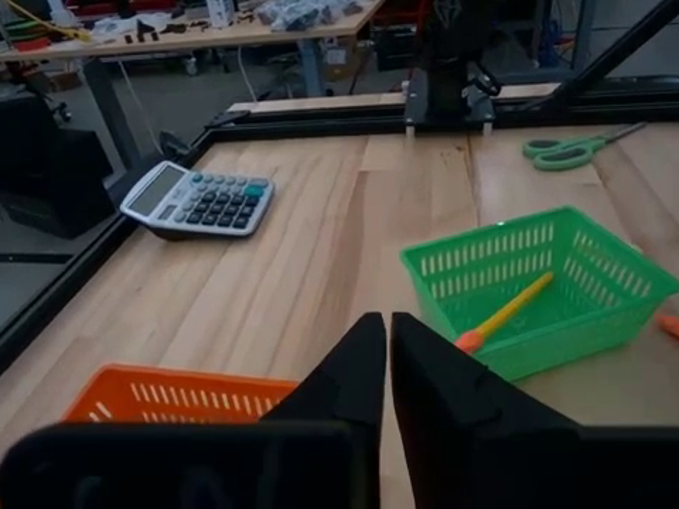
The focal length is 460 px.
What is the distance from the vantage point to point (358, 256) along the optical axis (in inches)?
17.44

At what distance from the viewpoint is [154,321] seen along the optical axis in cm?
40.3

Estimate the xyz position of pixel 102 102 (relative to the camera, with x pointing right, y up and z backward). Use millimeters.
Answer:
(-1328, 852, -2589)

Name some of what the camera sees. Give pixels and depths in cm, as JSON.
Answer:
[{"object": "grey calculator", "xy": [195, 201], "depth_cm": 52.9}]

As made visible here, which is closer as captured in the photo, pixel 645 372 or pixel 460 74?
pixel 645 372

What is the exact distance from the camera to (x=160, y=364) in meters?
0.361

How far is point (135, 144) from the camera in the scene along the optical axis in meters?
2.803

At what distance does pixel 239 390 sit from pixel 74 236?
2.333 m

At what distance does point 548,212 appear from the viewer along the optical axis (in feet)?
1.133

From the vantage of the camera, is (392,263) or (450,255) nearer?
(450,255)

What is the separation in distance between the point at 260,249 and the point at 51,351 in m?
0.203

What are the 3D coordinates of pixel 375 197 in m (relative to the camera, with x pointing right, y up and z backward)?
(0.042, 0.066, -0.531)

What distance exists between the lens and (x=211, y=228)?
49.1cm

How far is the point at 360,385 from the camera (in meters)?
0.069

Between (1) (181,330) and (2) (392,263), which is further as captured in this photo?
(2) (392,263)

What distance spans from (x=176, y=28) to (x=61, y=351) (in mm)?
2064

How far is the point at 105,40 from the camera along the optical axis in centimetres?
206.6

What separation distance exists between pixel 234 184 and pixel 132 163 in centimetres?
253.3
